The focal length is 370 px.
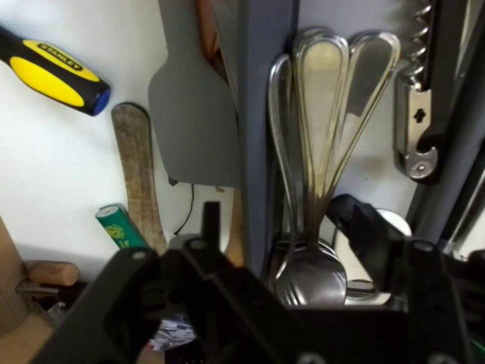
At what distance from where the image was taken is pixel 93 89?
8.59 inches

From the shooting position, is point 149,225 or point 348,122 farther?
point 149,225

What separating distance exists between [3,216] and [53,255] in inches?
2.38

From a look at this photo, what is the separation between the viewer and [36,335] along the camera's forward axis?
0.382 metres

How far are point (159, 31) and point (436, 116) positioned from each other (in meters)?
0.155

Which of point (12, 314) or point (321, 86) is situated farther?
point (12, 314)

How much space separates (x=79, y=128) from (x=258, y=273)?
16.5 cm

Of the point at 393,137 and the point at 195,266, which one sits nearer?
the point at 195,266

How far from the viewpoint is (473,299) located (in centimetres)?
11.9

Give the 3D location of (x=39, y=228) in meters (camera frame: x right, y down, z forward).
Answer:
(-0.195, 0.044, 0.343)

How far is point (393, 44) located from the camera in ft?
0.595

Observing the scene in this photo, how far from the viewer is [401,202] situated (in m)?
0.249

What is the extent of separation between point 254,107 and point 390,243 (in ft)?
0.294

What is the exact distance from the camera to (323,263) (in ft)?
0.865

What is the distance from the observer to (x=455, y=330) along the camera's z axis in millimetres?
81

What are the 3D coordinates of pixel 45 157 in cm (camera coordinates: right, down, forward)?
(-15.7, -1.9, 28.6)

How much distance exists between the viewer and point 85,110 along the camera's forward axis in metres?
0.222
